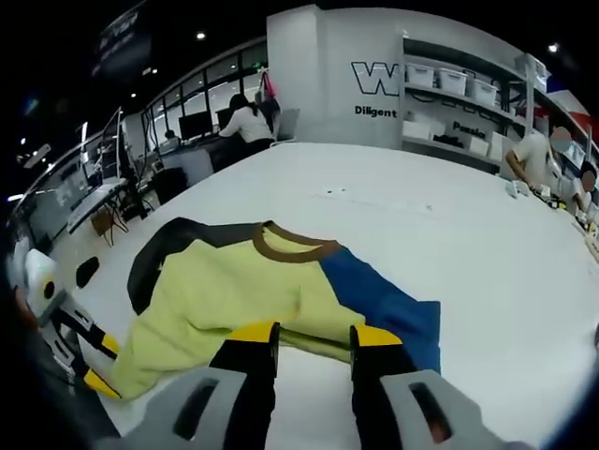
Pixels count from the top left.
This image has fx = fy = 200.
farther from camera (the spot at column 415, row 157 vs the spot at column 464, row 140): The spot at column 464, row 140.
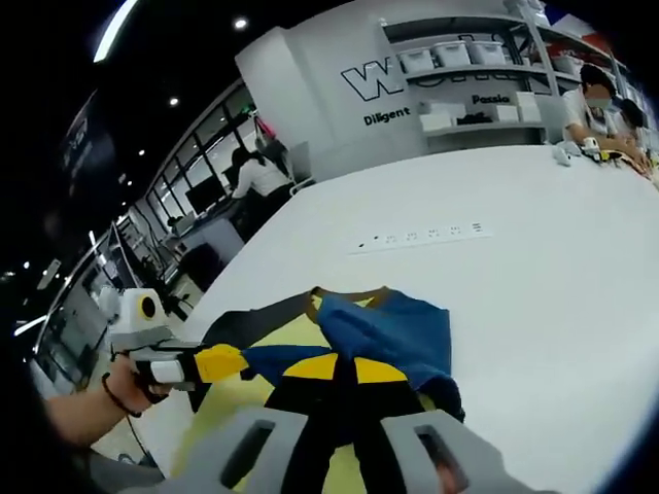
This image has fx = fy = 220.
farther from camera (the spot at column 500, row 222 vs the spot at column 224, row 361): The spot at column 500, row 222.
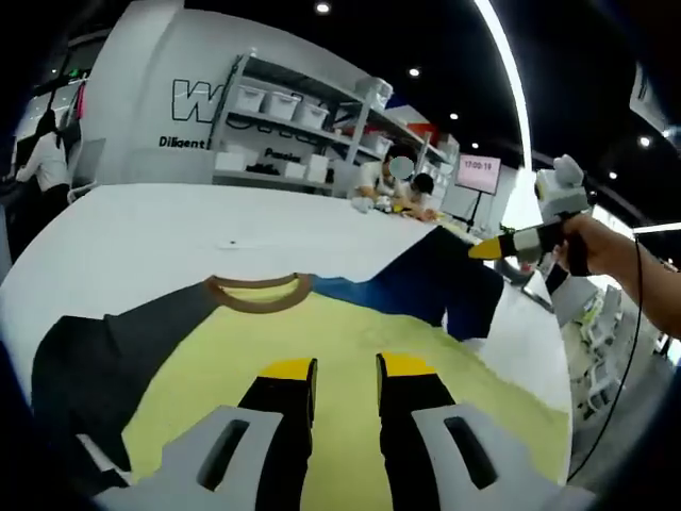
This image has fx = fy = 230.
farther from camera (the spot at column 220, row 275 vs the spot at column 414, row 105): The spot at column 414, row 105.
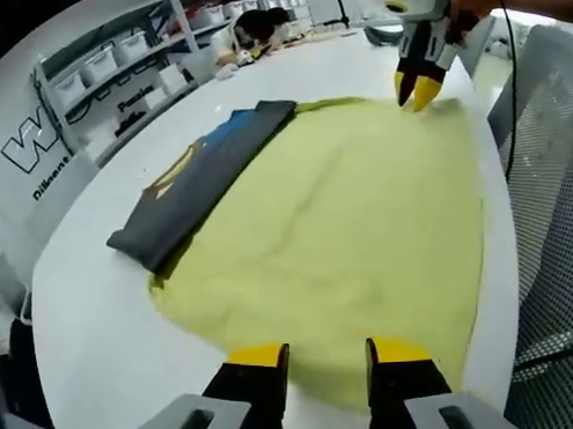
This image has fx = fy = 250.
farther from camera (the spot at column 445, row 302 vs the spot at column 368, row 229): The spot at column 368, row 229.
